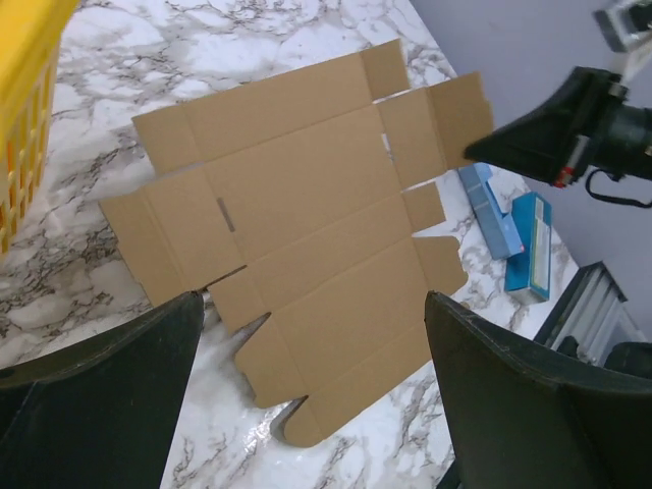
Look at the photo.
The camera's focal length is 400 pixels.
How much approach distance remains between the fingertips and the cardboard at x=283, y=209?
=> About 17.3 cm
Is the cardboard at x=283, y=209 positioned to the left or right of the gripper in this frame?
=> Left
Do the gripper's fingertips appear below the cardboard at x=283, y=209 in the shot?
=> Yes
